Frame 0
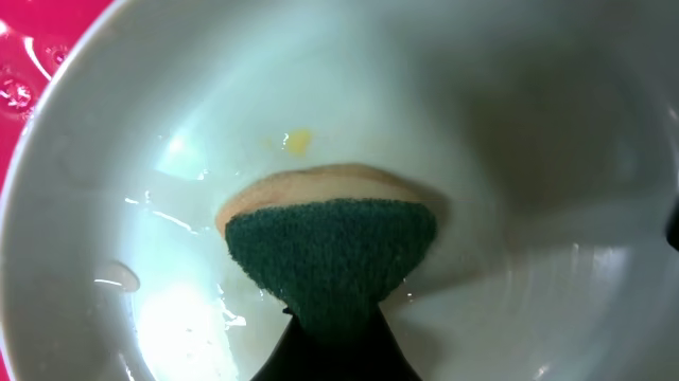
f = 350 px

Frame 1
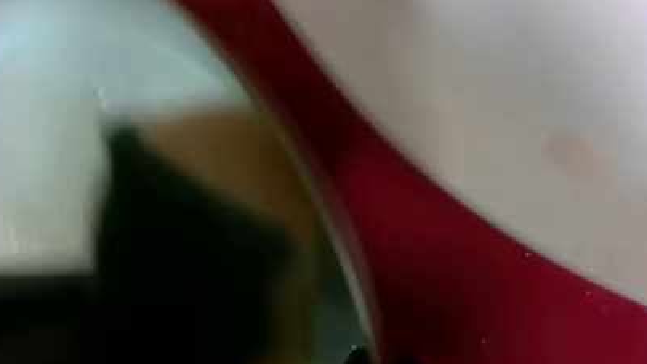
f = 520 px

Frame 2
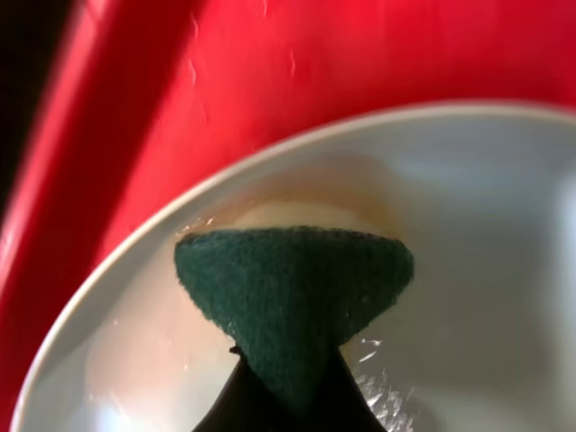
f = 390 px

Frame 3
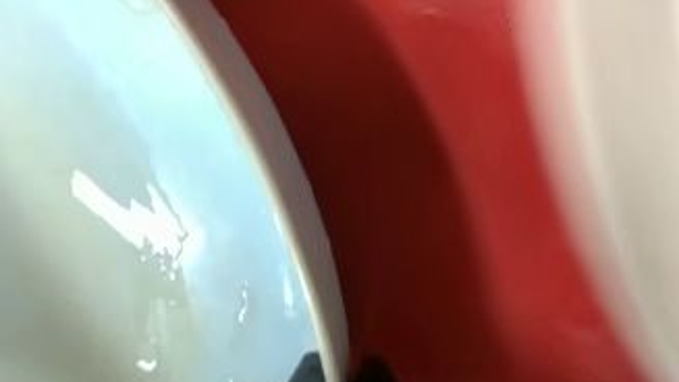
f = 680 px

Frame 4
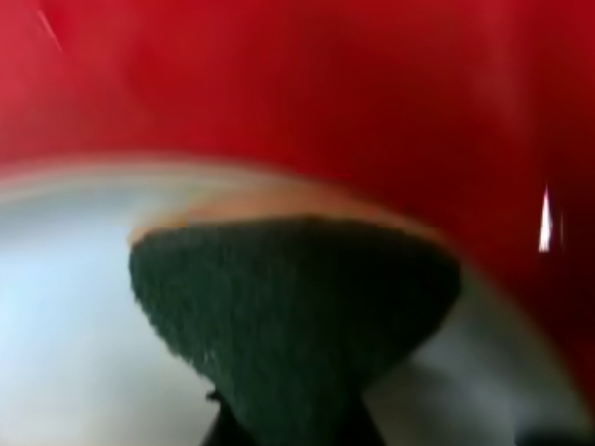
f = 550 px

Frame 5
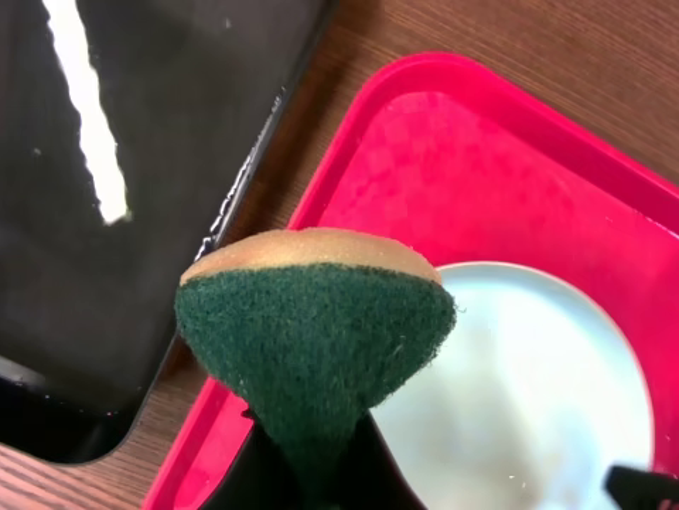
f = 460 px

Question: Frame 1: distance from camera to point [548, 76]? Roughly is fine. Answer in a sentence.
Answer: From the lens, point [548, 76] is about 81 millimetres away.

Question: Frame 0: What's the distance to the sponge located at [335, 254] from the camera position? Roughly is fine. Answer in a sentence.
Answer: The camera is separated from the sponge located at [335, 254] by 77 millimetres.

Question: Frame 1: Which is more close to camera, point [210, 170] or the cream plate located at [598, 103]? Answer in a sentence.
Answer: For point [210, 170] versus the cream plate located at [598, 103], closer to the camera is the cream plate located at [598, 103].

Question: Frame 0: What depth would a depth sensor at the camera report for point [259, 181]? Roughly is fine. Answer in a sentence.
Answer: The estimated depth of point [259, 181] from the camera is 81 millimetres.

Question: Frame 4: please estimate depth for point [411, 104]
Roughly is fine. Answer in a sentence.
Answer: From the lens, point [411, 104] is about 114 millimetres away.

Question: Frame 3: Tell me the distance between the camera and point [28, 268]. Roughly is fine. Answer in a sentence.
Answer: From the look of it, point [28, 268] is 129 millimetres from the camera.

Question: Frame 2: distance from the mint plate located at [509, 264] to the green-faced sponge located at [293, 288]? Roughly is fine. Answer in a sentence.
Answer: The real-world distance between the mint plate located at [509, 264] and the green-faced sponge located at [293, 288] is approximately 58 millimetres.

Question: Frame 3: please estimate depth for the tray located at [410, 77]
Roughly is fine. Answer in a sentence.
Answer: The distance from the camera to the tray located at [410, 77] is 87 millimetres.

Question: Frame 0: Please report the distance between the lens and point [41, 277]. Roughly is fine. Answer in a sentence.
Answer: In camera coordinates, point [41, 277] has a depth of 79 millimetres.

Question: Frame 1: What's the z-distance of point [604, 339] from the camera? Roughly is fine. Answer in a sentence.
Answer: The distance between the lens and point [604, 339] is 84 millimetres.

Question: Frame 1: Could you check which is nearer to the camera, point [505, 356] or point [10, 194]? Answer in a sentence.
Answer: From the camera's viewpoint, the closer of point [505, 356] and point [10, 194] is point [505, 356].

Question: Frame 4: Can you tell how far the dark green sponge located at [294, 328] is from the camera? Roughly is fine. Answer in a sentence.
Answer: Along the camera's viewing axis, the dark green sponge located at [294, 328] is 74 millimetres out.

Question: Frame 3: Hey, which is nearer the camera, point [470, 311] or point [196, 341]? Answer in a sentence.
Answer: Of point [470, 311] and point [196, 341], the shallower in depth is point [470, 311].

